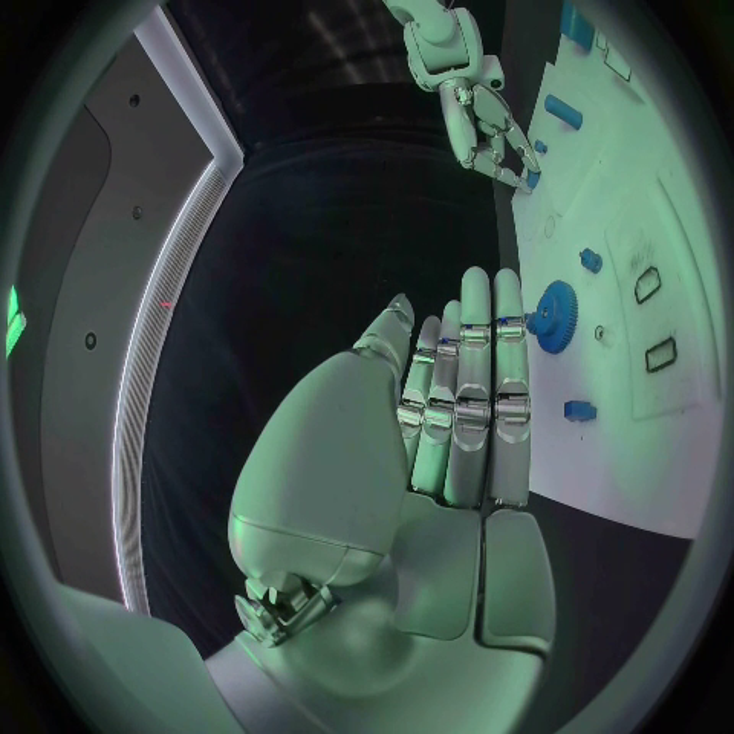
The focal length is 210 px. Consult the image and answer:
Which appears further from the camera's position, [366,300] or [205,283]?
[205,283]

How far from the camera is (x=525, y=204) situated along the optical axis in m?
0.227

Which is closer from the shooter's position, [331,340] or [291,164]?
[331,340]

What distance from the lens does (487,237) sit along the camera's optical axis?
1.961ft

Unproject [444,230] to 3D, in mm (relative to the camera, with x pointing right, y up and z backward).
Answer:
(258, 384, -637)

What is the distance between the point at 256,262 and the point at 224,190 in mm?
905

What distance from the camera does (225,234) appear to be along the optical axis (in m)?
0.981

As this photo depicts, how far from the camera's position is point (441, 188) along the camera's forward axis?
667 millimetres

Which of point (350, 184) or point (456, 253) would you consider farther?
point (350, 184)

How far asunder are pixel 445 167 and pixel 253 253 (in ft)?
3.027

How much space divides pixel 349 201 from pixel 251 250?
51.4 centimetres

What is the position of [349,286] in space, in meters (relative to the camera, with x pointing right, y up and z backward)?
(-0.069, 0.219, -0.678)

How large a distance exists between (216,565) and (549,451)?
3.694 ft

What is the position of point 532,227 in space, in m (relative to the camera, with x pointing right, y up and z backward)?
(0.227, 0.157, -0.210)

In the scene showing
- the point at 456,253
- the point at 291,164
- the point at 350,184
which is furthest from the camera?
the point at 291,164

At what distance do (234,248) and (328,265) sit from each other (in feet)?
2.116

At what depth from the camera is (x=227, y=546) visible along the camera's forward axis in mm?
604

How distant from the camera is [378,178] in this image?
0.740m

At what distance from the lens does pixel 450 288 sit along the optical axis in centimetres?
60.1

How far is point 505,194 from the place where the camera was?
304 millimetres

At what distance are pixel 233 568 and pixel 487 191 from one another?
1572mm

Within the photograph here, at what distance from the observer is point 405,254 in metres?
0.652

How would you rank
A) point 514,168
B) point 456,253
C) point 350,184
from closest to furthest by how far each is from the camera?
point 514,168
point 456,253
point 350,184
